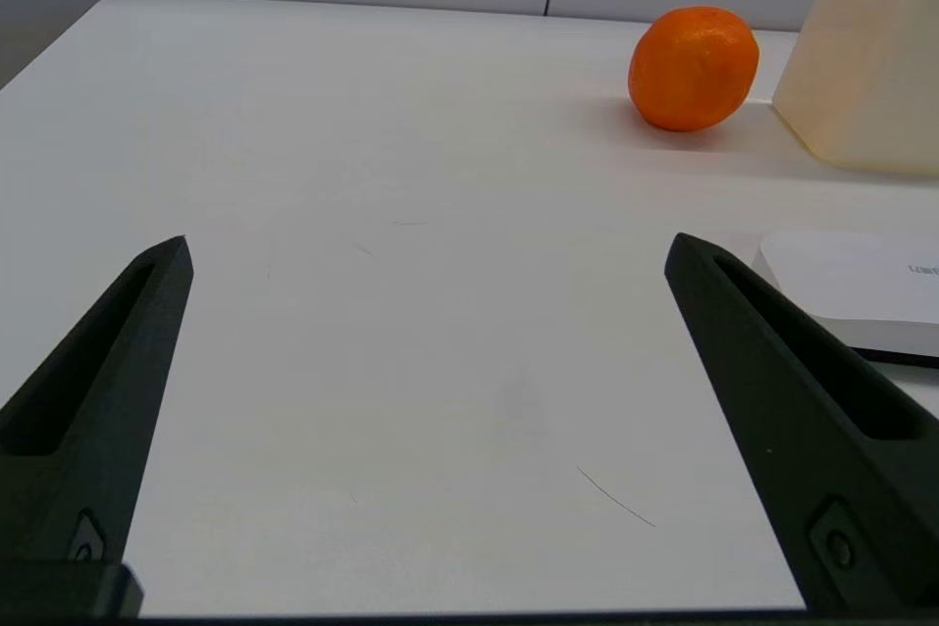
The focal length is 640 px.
Guess how far the orange is from the lens.
[a] 38.3 cm [b] 22.4 cm [c] 65.5 cm
Answer:
a
For the orange, is its width over 3 cm?
[a] No [b] Yes
Answer:
b
